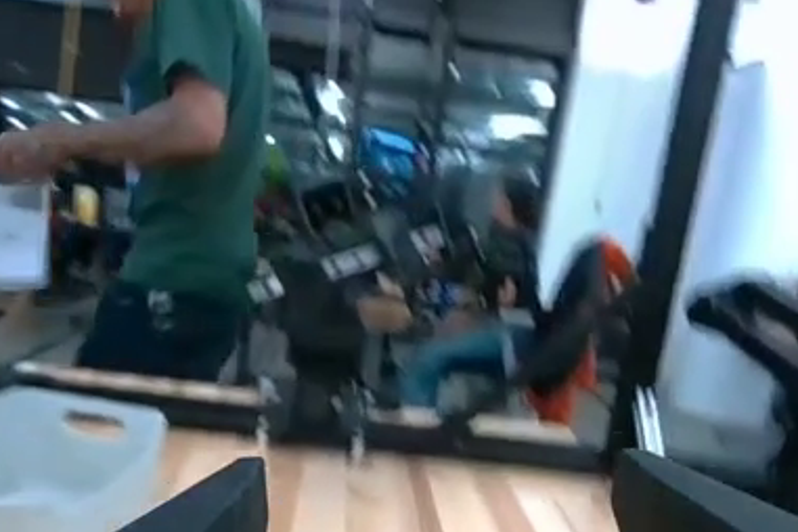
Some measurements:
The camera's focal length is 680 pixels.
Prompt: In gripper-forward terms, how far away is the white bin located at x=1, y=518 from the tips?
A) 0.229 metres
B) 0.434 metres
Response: A

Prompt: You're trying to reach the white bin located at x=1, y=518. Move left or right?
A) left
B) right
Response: A

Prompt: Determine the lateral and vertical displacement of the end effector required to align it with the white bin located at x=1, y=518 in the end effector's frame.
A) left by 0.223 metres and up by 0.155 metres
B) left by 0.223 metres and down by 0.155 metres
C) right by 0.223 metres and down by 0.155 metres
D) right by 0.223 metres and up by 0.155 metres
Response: B

